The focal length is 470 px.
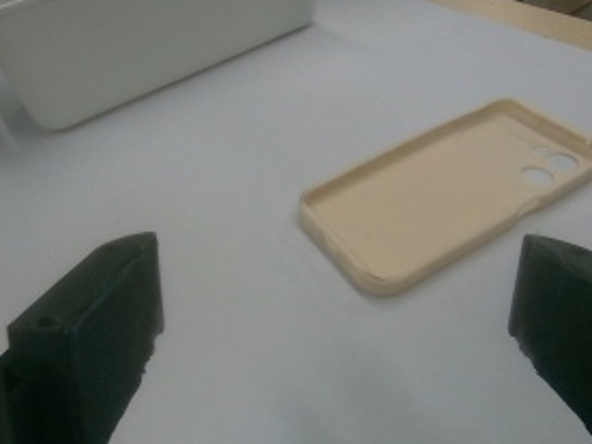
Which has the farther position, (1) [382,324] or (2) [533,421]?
(1) [382,324]

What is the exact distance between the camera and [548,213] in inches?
9.77

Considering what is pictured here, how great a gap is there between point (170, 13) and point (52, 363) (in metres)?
0.336

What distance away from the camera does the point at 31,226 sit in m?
0.278

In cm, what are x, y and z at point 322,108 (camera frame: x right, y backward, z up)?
(1.9, -33.7, 8.2)

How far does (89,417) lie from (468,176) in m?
0.250

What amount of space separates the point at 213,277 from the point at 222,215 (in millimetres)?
45

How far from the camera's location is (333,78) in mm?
366

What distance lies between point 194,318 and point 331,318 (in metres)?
0.066

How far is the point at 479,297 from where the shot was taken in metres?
0.217

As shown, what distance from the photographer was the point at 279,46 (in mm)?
411

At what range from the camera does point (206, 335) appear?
21.5 centimetres

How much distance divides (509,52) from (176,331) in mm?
328

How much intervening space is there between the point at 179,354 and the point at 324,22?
0.344 meters

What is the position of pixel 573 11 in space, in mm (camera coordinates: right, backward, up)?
(1157, -1945, 875)

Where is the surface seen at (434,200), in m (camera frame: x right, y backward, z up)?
(0.078, -0.262, 0.012)

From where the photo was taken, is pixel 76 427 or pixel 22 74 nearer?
pixel 76 427

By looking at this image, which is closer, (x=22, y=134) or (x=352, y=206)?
(x=352, y=206)

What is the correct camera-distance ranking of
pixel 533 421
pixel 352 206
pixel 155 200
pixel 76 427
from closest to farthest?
pixel 76 427 < pixel 533 421 < pixel 352 206 < pixel 155 200

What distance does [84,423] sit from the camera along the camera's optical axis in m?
0.065

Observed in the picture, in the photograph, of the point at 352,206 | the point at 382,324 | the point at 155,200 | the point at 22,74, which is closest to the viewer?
the point at 382,324

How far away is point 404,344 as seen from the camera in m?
0.203

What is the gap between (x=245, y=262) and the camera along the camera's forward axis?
0.244 metres
